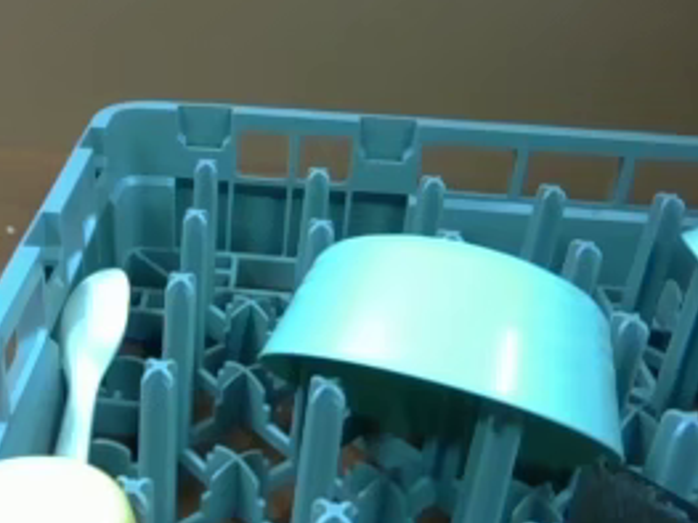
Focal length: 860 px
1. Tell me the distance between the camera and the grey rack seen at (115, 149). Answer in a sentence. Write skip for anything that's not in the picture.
The depth is 421 mm.
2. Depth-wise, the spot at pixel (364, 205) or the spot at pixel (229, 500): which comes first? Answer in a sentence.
That's the spot at pixel (229, 500).
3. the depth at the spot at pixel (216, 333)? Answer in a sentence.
The spot at pixel (216, 333) sits about 403 mm away.
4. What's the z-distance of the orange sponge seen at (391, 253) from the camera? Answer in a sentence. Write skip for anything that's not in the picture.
skip
